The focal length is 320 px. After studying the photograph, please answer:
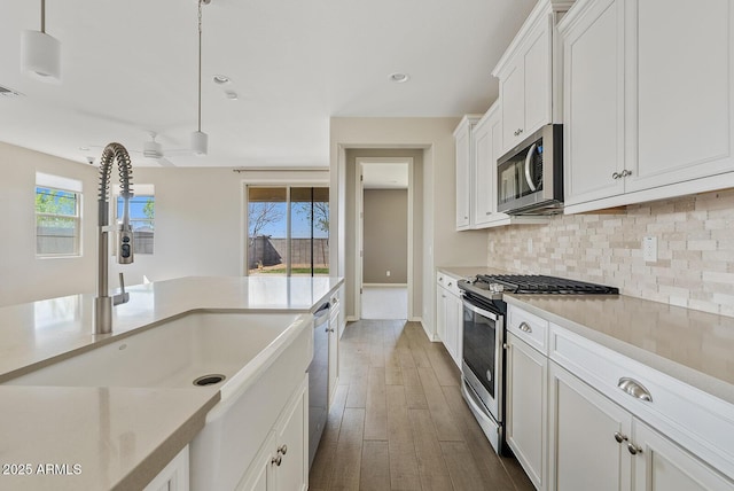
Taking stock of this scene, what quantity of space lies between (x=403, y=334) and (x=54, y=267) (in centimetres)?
613

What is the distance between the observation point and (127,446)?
0.41 m

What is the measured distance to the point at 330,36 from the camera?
234cm

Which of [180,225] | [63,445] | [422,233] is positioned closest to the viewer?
[63,445]

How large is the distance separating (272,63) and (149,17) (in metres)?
0.86

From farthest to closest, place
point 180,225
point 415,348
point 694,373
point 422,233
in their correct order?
1. point 180,225
2. point 422,233
3. point 415,348
4. point 694,373

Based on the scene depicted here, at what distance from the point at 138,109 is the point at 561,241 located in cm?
448

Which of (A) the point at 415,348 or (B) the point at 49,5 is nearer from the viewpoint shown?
(B) the point at 49,5

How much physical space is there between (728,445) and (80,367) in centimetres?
148

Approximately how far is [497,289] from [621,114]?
95 centimetres

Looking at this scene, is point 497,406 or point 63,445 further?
point 497,406

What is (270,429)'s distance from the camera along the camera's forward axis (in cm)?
88

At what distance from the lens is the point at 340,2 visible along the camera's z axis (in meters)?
2.00

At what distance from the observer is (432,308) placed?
3766 mm

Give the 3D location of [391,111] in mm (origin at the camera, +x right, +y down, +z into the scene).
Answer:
(277, -1500, 3621)

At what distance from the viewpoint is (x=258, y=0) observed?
199 centimetres

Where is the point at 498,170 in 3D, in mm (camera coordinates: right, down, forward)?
(986, -564, 2422)

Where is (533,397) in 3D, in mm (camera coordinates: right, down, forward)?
(737, 672, 1426)

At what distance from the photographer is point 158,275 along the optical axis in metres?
6.72

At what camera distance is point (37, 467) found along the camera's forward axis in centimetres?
36

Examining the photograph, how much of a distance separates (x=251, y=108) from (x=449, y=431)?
3.65 metres

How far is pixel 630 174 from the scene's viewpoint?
124cm

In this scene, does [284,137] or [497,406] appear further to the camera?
[284,137]
